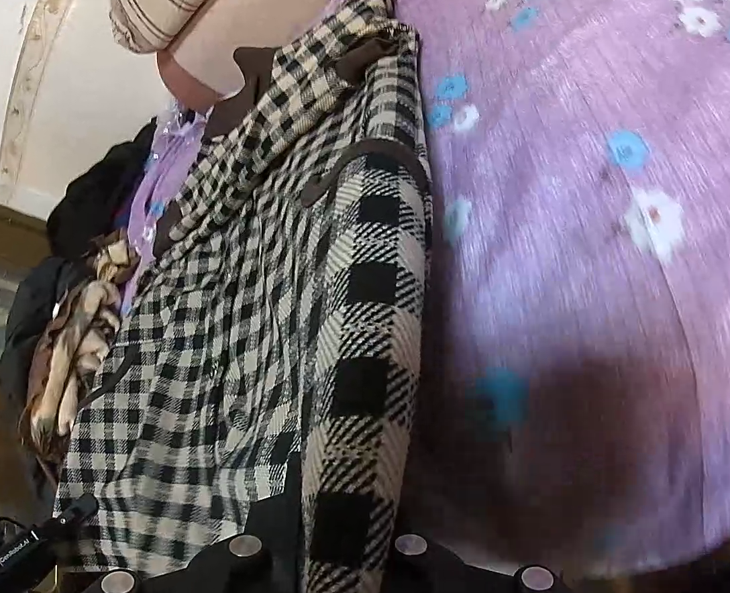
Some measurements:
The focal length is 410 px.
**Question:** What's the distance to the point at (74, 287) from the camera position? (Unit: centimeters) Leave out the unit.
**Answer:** 62.2

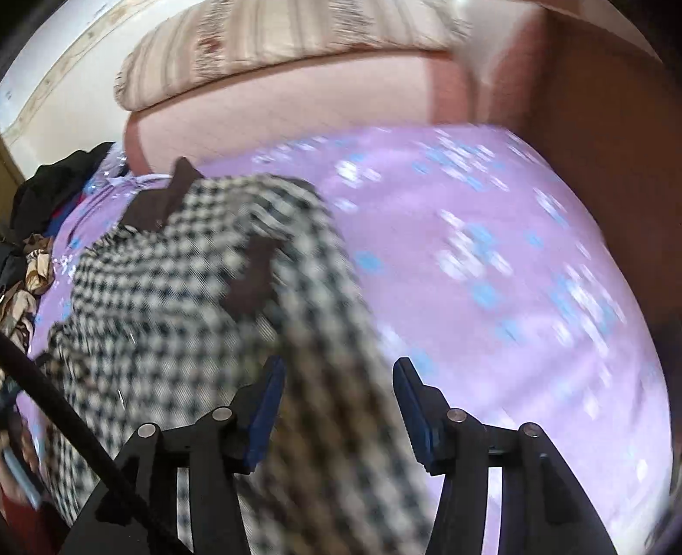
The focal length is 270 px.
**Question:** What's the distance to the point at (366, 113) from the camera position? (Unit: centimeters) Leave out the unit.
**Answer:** 45.5

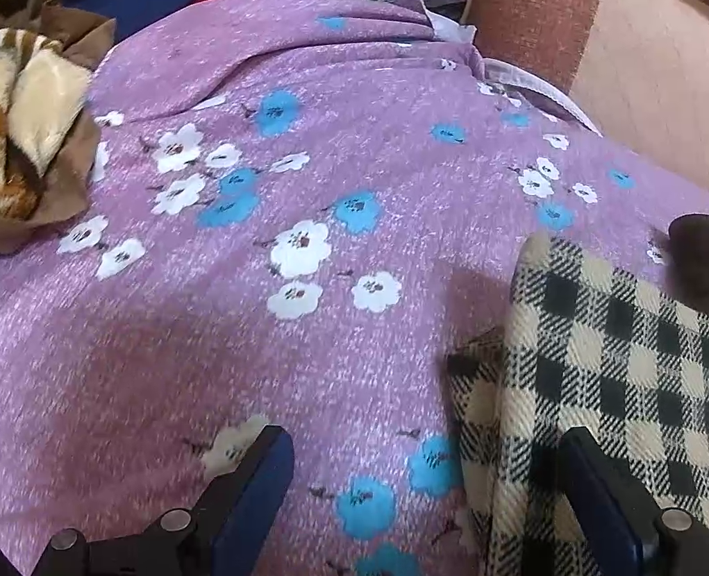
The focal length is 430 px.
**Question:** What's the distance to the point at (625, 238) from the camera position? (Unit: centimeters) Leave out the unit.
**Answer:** 21.5

